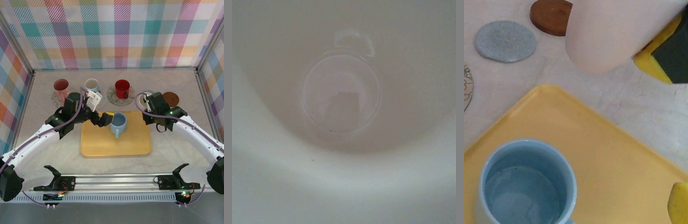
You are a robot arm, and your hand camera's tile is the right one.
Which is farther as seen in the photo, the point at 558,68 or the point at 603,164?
the point at 558,68

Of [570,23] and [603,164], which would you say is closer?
[570,23]

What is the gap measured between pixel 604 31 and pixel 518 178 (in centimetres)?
20.0

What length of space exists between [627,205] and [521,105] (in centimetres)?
19.2

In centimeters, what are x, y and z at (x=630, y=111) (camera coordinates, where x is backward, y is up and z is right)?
(-43.8, 0.2, 8.5)

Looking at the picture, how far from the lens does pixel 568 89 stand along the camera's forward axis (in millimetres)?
429

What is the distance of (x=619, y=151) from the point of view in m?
0.39

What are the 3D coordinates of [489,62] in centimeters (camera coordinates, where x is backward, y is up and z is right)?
(-41.8, 8.3, -14.2)

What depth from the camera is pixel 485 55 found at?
1.372 ft

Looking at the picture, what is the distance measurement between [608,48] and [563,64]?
0.793 ft

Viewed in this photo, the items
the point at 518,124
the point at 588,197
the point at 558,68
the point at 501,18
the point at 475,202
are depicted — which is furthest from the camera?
the point at 501,18

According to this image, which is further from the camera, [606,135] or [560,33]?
[560,33]

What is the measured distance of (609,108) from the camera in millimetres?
430

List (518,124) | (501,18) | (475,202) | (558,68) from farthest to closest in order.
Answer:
(501,18) > (558,68) > (518,124) > (475,202)

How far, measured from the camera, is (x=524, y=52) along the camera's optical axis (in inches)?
17.51

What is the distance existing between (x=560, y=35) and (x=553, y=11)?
0.07 m

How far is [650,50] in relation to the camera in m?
0.23

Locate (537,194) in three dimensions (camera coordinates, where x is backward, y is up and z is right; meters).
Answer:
(-0.313, -0.097, -0.046)

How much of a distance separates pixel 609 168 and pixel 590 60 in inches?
6.97

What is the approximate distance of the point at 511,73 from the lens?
1.369ft

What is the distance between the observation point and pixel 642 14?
190 mm

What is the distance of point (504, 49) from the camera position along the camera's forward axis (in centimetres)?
43.6
